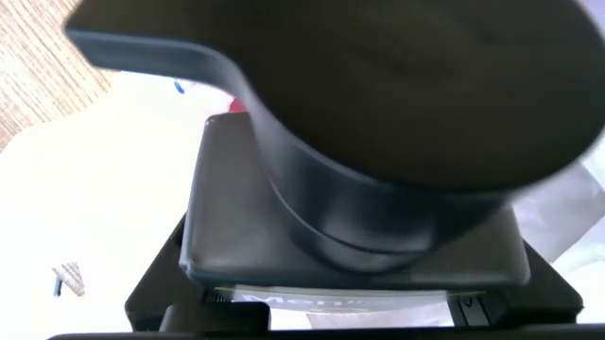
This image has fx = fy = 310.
Input: Distance of the surface at column 414, row 281 from the lens? A rough figure will do.
Output: 6cm.
Input: Work out how far the surface at column 468, row 278 is from the camera's viewpoint. A rough figure will do.
Output: It's 7cm away.
Input: Could you estimate how far the surface at column 420, row 276 is from the camera? A rough figure will do.
Output: About 6cm from the camera.
Input: How far is the surface at column 452, row 273 from where the picture was taken? A rough figure will do.
Output: That's 7cm.
Input: More than 5cm between the camera and the surface at column 476, row 280? Yes or no?
Output: Yes
